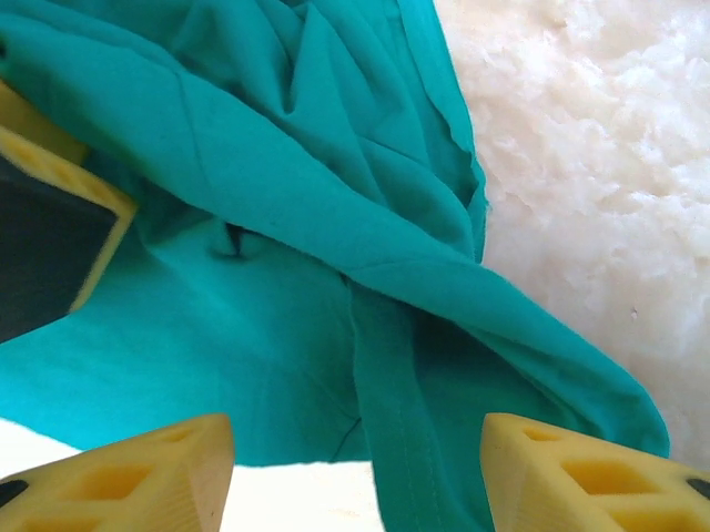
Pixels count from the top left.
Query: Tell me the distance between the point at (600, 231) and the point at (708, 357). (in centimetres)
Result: About 9.7cm apart.
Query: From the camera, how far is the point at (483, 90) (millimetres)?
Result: Around 248mm.
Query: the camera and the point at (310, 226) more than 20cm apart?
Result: No.
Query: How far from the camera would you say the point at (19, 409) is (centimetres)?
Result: Maybe 15.2cm.
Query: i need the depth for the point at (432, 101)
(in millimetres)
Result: Roughly 235mm from the viewpoint.
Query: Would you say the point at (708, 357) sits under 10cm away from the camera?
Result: No.
